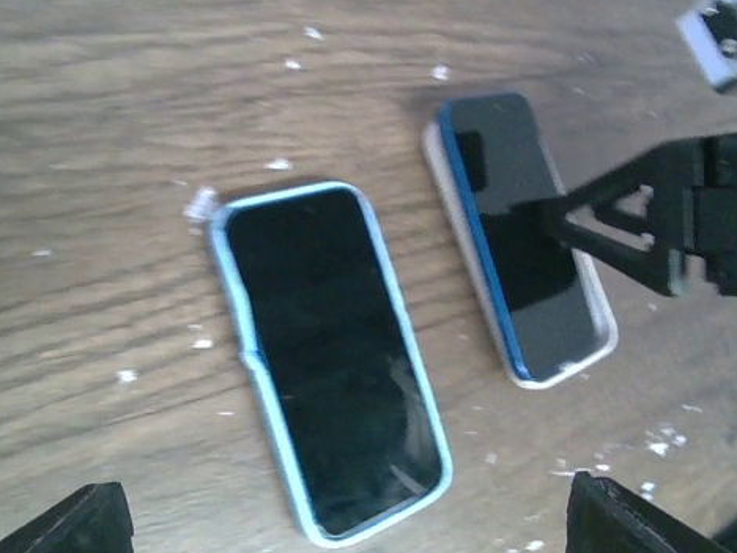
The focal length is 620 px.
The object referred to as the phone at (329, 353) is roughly 15 cm long.
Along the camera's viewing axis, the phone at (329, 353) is 27 cm out.
